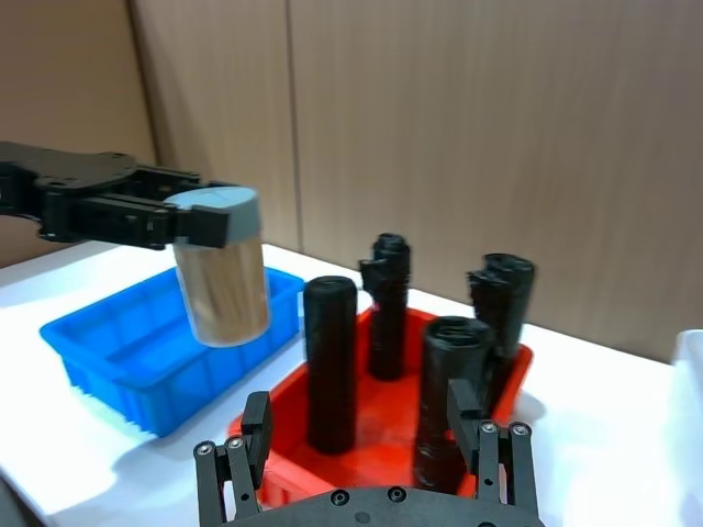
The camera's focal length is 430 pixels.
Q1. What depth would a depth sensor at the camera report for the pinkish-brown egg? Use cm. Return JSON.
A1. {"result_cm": null}

Q2. Locate the held jar and estimate the distance from the camera (cm). Return JSON.
A2. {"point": [224, 270], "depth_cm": 22.7}

Q3. Tell me which of the spot at pixel x=674, y=216 and the spot at pixel x=444, y=298 sits nearer to the lens. Return JSON.
A3. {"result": "spot at pixel x=674, y=216"}

Q4. Check which of the spot at pixel x=425, y=44 and the spot at pixel x=380, y=331 is farther from the camera. Return JSON.
A4. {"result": "spot at pixel x=425, y=44"}

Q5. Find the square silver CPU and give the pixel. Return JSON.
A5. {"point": null}

